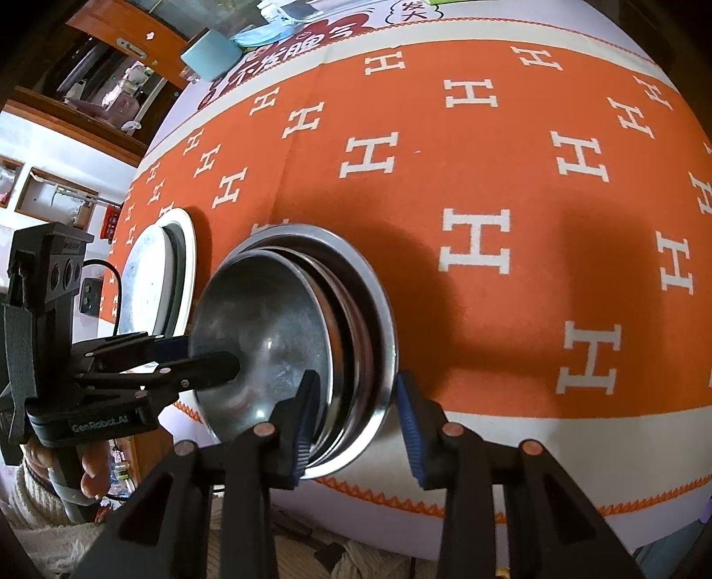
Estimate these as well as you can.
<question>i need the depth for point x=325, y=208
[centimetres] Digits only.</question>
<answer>20.7</answer>
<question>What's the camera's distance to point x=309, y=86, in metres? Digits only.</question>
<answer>0.250</answer>
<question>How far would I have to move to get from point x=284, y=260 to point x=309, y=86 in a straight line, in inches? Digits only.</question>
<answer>11.2</answer>
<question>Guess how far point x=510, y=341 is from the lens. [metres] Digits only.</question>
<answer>0.142</answer>
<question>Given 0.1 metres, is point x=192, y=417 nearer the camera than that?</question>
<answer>No</answer>
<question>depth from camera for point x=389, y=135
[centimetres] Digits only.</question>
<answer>19.4</answer>
